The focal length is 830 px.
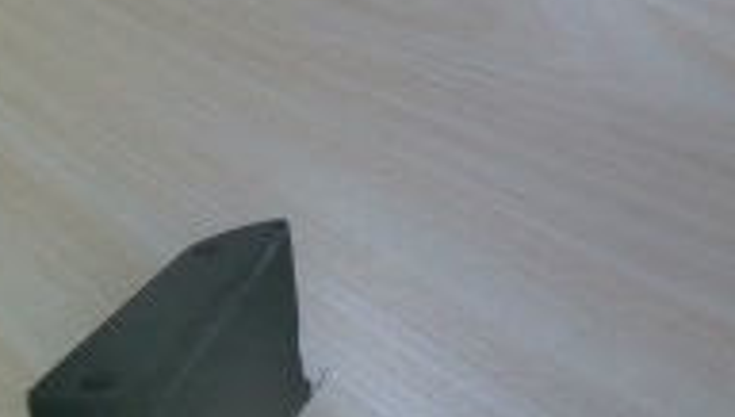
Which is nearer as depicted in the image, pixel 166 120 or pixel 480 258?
pixel 480 258

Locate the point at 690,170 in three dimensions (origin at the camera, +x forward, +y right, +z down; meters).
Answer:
(0.164, 0.067, -0.008)

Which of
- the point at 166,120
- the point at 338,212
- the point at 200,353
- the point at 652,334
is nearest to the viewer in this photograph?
the point at 200,353

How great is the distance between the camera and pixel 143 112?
0.22 meters

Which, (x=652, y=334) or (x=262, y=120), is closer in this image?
(x=652, y=334)

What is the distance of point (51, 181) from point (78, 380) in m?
0.15

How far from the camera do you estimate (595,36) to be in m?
0.20

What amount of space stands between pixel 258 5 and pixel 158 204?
6.9cm

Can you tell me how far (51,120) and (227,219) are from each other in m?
0.07

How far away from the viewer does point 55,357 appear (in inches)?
6.98

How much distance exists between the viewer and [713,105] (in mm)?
173

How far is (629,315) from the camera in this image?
14.8 centimetres

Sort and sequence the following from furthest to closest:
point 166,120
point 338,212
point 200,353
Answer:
point 166,120, point 338,212, point 200,353

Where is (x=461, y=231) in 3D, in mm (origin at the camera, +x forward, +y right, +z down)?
(171, 20, 5)

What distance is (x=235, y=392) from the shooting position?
0.09 m

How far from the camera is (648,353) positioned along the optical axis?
0.466ft

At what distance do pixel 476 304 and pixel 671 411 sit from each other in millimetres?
42

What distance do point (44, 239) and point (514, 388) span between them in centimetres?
11.5

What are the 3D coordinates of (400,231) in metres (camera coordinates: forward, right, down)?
(0.175, 0.007, 0.005)

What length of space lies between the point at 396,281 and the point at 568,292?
0.04 m

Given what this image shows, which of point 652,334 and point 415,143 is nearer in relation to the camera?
point 652,334

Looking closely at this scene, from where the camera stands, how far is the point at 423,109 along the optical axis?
0.20 m

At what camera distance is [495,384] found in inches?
5.81
